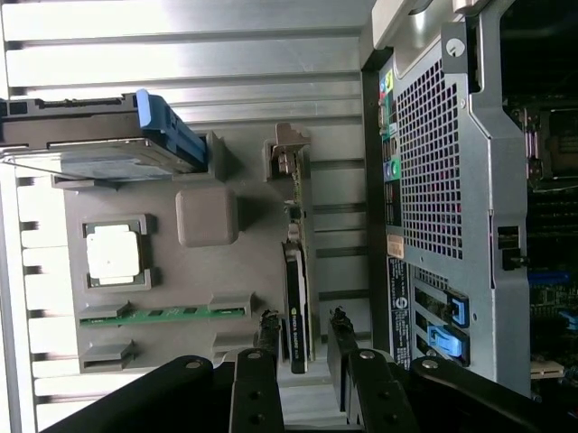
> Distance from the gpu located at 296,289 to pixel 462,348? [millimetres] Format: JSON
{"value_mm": 106}
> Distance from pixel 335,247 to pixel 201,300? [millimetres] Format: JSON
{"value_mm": 130}
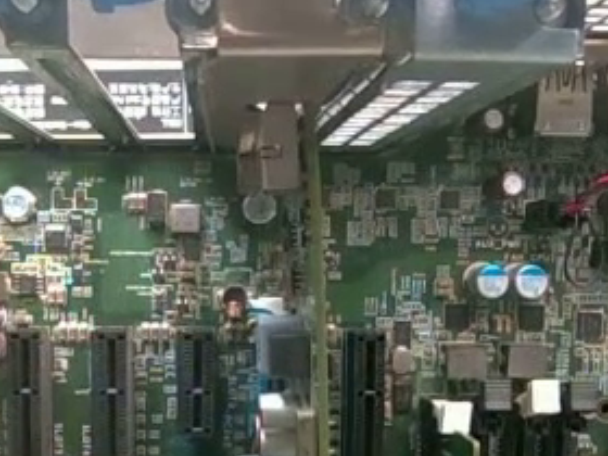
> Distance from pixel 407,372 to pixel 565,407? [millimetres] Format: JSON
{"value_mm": 38}
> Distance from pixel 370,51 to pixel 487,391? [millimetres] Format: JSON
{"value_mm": 113}
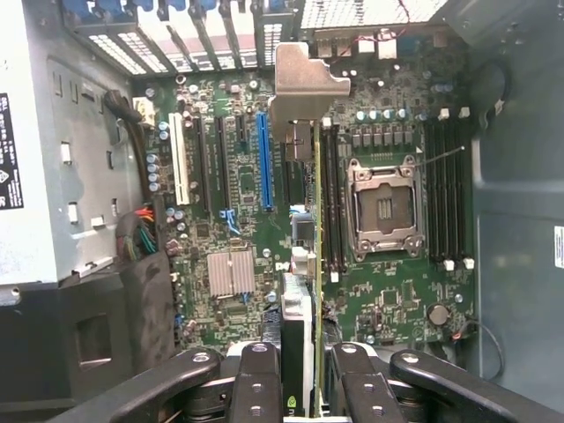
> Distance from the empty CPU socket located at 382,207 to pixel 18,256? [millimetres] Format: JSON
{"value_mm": 295}
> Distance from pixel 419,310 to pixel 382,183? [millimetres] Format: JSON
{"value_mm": 138}
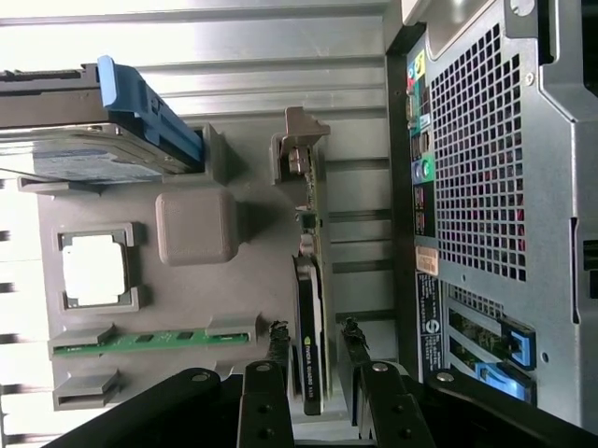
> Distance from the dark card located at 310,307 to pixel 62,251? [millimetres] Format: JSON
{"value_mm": 196}
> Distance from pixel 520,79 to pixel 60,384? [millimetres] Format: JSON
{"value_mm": 351}
